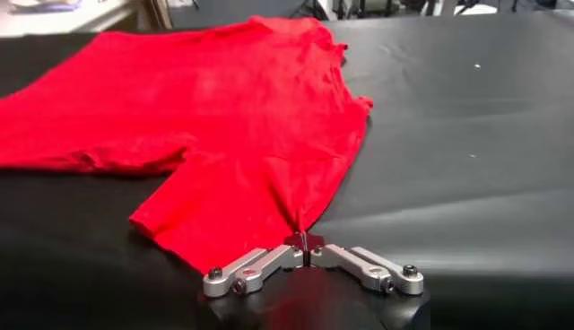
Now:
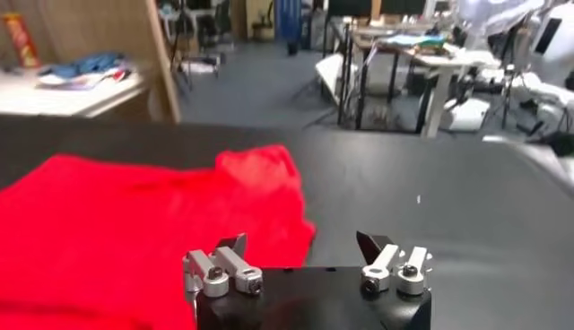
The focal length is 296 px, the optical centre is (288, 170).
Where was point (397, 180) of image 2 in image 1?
[445, 53]
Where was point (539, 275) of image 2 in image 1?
out of view
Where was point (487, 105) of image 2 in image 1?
[495, 9]
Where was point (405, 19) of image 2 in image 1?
out of view
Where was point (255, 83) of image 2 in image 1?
[242, 10]
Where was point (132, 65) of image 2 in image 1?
out of view
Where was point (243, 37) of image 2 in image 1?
out of view
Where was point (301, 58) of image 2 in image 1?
out of view
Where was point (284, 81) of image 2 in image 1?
[273, 4]
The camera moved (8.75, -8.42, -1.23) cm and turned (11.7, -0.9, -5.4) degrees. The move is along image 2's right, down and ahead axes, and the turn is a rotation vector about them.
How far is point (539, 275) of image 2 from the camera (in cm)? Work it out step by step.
In image 1: out of view, so can't triangulate
Depth by eye ≈ 34.5 cm
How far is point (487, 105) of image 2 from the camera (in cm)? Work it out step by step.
In image 1: (495, 9)
Lens distortion: small
Without the rotation = (495, 9) rotated by (-11.7, 0.9, 5.4) degrees = (496, 97)
Disparity in x = 496 - 487 = 9 px, too small to triangulate
Depth by eye ≈ 256.6 cm
